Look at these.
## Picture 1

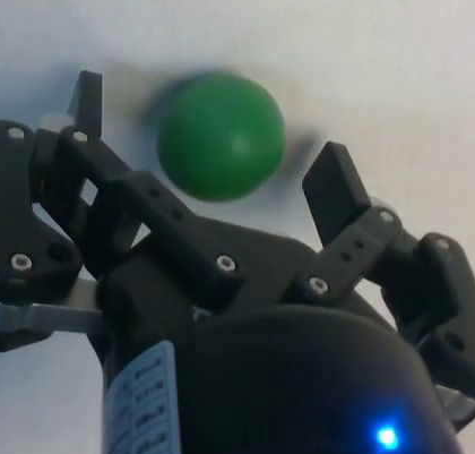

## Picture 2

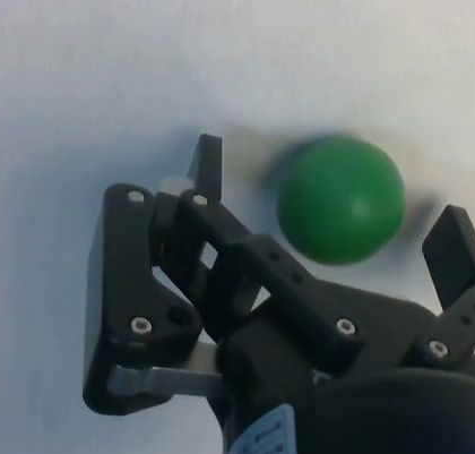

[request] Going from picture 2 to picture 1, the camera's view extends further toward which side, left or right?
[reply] right
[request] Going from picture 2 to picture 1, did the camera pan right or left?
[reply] right
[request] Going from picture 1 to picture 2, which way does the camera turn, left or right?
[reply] left
